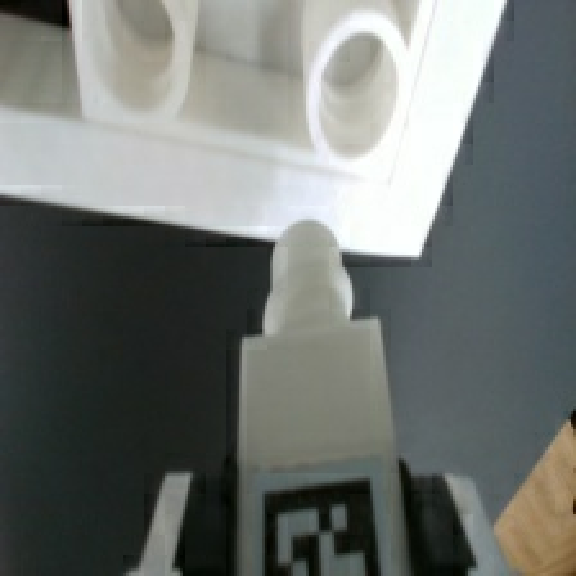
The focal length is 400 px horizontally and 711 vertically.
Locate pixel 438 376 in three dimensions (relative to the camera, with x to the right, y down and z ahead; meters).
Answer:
(0.088, 0.032, 0.245)

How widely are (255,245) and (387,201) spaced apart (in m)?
0.07

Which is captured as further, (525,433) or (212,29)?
(525,433)

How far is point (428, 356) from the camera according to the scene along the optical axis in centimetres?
23.6

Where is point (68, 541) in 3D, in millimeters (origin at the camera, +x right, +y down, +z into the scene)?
(-172, 111, 312)

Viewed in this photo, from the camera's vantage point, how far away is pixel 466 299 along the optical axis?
21.7 centimetres

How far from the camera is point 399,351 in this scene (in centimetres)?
23.3

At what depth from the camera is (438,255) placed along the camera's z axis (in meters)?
0.20

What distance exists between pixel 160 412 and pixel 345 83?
0.531 ft

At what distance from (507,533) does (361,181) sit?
2.42 meters

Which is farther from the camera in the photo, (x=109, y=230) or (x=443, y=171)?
(x=109, y=230)

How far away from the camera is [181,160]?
13.6cm

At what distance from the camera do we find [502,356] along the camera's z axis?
240 millimetres

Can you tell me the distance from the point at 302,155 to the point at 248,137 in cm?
1.9

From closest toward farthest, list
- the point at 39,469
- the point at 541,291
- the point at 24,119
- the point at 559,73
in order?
the point at 24,119 < the point at 559,73 < the point at 541,291 < the point at 39,469

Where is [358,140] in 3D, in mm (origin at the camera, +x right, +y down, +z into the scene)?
(23, -28, 142)

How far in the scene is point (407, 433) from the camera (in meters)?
0.27

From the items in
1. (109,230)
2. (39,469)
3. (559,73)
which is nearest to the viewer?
(559,73)

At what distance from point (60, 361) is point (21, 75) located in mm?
116

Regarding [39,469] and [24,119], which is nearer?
[24,119]

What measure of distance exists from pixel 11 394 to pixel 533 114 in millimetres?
280

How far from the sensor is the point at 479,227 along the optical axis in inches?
7.71

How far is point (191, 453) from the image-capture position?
0.878ft
